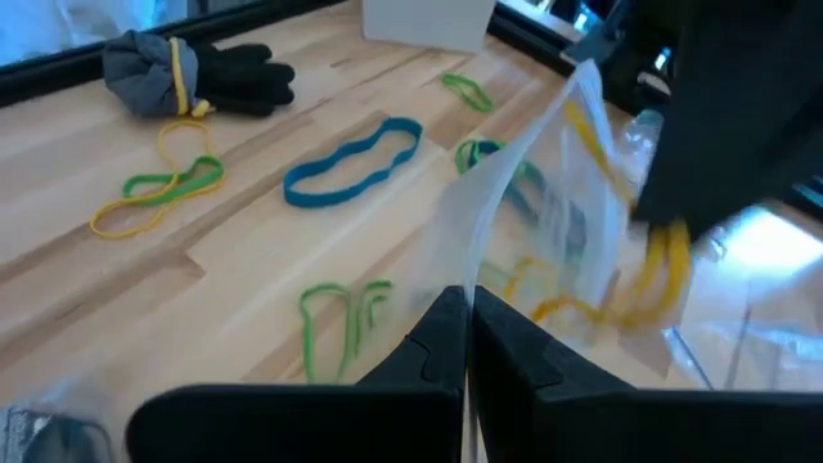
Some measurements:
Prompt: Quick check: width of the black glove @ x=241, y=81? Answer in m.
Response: 0.085 meters

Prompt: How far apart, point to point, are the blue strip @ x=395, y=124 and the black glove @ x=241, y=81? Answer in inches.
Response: 5.8 inches

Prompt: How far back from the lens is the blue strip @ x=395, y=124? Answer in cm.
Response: 42.3 centimeters

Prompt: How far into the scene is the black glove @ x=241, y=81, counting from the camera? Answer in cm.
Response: 37.2 centimeters

